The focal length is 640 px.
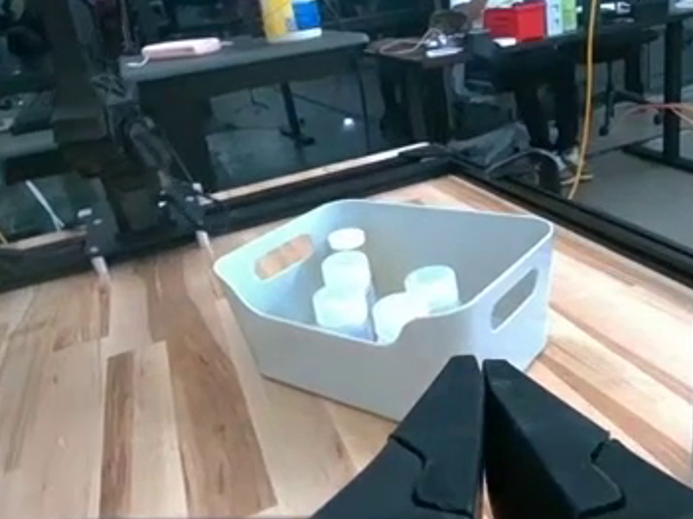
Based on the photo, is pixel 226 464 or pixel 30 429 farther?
pixel 30 429

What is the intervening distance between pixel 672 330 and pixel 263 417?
0.925 ft

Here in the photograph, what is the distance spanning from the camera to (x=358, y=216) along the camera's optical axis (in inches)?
19.33

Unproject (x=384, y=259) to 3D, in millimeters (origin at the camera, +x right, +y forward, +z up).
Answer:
(30, 494, 0)

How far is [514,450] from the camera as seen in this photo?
0.076 m

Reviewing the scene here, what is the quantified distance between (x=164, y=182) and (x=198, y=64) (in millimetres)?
663

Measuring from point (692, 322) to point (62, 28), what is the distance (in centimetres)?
60.2

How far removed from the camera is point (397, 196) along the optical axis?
80.0cm

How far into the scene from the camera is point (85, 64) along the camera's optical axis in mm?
639

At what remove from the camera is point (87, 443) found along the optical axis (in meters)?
0.425

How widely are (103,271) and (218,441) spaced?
373mm

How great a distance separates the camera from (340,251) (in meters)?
0.451

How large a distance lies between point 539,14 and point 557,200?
2.462 meters

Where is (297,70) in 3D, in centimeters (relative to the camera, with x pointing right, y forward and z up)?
(-10.0, 138.4, 40.2)

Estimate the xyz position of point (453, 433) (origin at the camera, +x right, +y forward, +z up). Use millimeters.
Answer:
(13, 74, -20)

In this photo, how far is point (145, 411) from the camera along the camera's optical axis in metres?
0.445

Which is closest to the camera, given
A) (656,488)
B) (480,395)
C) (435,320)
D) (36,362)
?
(656,488)

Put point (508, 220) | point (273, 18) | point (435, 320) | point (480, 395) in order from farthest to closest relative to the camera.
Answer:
1. point (273, 18)
2. point (508, 220)
3. point (435, 320)
4. point (480, 395)

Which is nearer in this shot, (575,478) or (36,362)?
(575,478)

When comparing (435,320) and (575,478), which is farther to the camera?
(435,320)

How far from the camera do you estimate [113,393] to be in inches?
18.75

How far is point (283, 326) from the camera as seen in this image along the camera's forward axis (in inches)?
15.68

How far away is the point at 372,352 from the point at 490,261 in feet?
0.433
